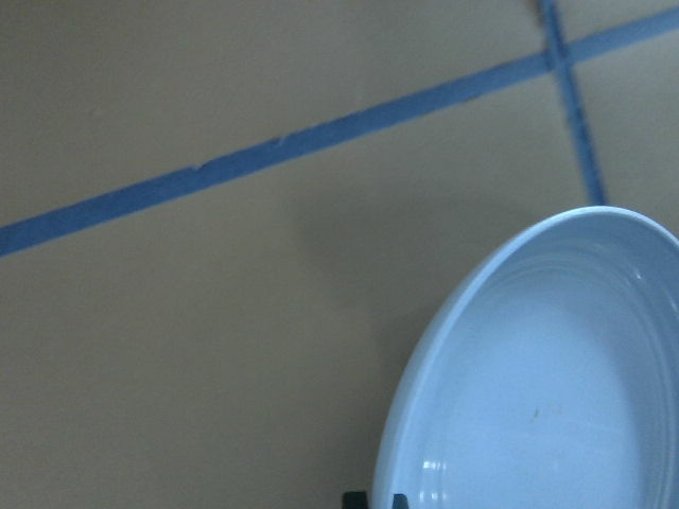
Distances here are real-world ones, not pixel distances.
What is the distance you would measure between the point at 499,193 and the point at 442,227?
0.102ft

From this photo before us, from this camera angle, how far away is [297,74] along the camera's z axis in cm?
19.8

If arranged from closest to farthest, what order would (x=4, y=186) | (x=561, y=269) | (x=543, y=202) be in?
(x=4, y=186) → (x=561, y=269) → (x=543, y=202)

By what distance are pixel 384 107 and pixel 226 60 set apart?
0.216 feet

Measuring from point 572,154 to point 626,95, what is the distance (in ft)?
0.136

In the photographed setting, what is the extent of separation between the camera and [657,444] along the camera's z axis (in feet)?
0.751

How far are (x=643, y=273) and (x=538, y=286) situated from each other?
0.053 m

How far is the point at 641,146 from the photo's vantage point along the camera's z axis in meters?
0.236

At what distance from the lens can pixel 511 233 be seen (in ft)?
0.729

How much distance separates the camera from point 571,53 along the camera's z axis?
0.745 feet

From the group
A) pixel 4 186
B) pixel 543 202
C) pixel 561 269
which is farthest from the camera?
pixel 543 202

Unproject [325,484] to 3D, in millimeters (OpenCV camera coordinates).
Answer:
(-6, 94, 204)

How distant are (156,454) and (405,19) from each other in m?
0.202

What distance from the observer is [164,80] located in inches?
7.34

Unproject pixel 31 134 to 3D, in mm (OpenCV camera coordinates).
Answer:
(-111, -44, 176)

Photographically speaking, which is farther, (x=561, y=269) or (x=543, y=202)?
(x=543, y=202)

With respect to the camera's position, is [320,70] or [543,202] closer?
[320,70]

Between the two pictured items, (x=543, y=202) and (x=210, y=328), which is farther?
(x=543, y=202)

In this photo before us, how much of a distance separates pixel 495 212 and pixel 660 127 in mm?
98

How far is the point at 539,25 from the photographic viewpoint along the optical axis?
0.223 meters

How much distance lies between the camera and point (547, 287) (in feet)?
0.652

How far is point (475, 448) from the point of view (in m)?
0.191

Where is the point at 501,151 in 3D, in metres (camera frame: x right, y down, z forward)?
(0.072, -0.047, 0.219)
